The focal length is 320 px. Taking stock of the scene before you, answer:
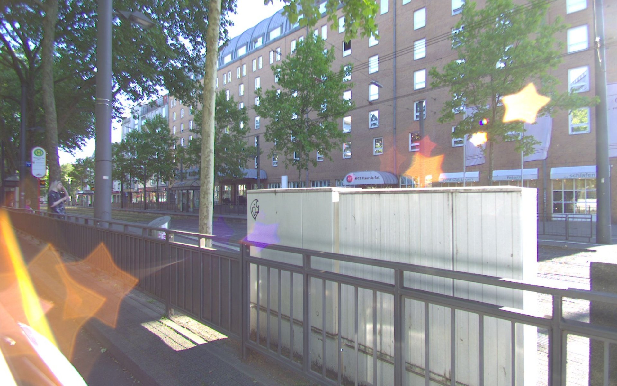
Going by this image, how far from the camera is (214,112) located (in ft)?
14.0

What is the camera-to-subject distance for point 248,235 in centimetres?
1448

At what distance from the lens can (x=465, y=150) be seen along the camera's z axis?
22.3m

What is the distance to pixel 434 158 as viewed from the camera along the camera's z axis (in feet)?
93.0

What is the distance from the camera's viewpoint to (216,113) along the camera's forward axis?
4.22 meters

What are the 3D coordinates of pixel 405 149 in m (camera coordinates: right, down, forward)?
(9.64, -3.92, 30.28)

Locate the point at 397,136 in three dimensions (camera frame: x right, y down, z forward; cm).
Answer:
(901, -513, 3085)

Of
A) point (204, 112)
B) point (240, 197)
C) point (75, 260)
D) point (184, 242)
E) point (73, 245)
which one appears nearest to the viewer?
point (204, 112)

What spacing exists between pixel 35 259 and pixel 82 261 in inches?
93.6

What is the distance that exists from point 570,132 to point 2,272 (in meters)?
29.8

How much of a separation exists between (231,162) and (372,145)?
14.2 m

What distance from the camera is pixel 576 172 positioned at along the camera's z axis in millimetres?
21548

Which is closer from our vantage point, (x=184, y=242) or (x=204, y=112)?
(x=204, y=112)

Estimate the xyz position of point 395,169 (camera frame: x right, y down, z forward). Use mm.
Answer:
(8784, -2092, 30815)

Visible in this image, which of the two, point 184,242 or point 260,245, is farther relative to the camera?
point 260,245

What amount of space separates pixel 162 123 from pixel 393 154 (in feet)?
92.8

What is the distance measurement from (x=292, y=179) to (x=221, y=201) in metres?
13.9

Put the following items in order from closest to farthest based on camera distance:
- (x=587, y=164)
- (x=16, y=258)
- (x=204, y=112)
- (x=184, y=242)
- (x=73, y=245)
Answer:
(x=204, y=112) < (x=73, y=245) < (x=16, y=258) < (x=184, y=242) < (x=587, y=164)

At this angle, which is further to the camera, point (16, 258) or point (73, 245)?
point (16, 258)

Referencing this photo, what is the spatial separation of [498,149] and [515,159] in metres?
1.38

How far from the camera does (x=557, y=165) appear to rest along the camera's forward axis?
74.1ft

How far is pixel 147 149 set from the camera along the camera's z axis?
123 feet

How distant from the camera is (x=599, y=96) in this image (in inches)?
449
